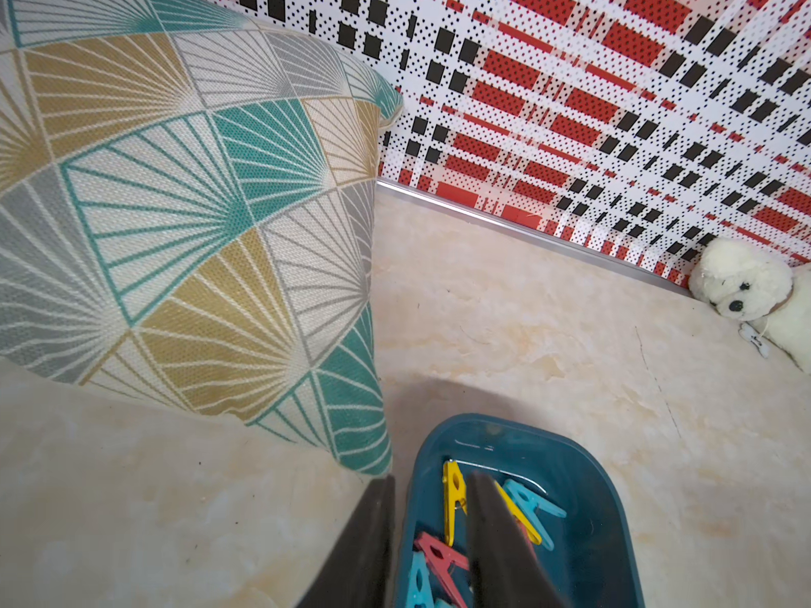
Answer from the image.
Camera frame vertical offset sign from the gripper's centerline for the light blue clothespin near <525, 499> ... Down
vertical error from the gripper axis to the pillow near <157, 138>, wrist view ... Up by 7.9 cm
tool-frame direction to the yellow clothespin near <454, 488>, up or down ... Down
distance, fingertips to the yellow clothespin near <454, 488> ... 21.0 cm
